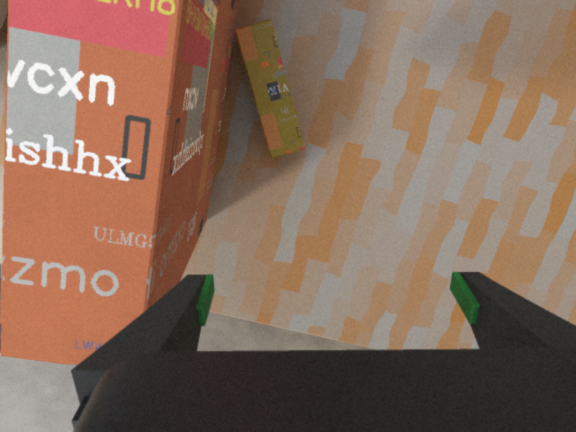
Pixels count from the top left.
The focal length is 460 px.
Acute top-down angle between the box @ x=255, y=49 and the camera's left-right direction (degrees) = 75
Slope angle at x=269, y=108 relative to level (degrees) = 0
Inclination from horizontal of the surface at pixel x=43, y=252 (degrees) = 0
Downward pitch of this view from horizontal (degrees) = 74
